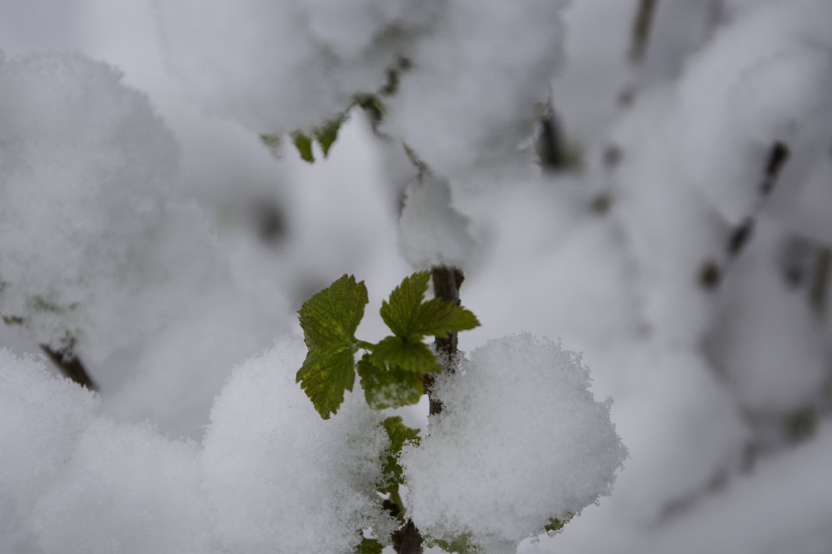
[request] Quick one: depth of the snow clump at (510, 448) in mm?
[reply] 218
[request] How much distance separates the camera from the point at (93, 286) in mm?
[reply] 307
[request] What's the z-distance of the green leaf at (330, 342) from the camera in mm?
[reply] 219
[request] Is distance camera to the brown branch at (411, 533) smaller than 100 mm? Reply YES or NO.
[reply] NO
[request] Estimate the camera's range to the point at (151, 526). Report lengths in mm.
[reply] 245
[request] Camera distance of the point at (324, 446) in mm?
[reply] 239
[request] Where along the depth axis is the point at (497, 362), counting from the camera in mm?
[reply] 233
